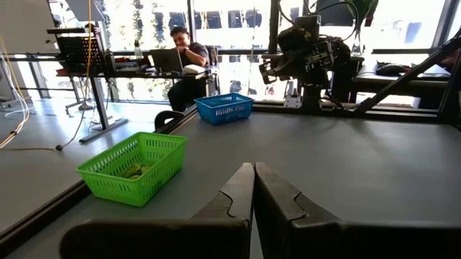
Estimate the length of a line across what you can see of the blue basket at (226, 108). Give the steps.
True size ≈ 16.1 cm
Opposite edges: (198, 113), (252, 104)
Apparent size = √((252 − 198)² + (113 − 104)²) = 55 px
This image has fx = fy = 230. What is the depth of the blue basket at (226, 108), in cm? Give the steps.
Distance = focal length × true size / apparent size = 230 × 16.1 / 55 = 67.3 cm
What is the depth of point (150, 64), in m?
2.56
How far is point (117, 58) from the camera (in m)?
2.63
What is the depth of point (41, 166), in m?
2.23
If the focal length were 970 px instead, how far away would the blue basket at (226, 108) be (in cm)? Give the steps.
Distance = focal length × true size / apparent size = 970 × 16.1 / 55 = 283.9 cm
